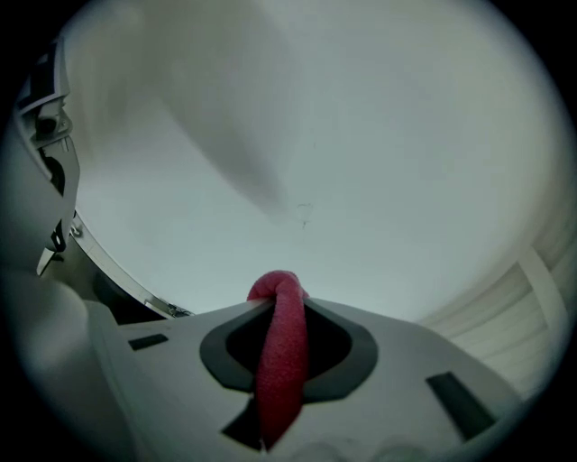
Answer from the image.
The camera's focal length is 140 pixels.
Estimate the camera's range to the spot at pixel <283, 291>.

3.8 in

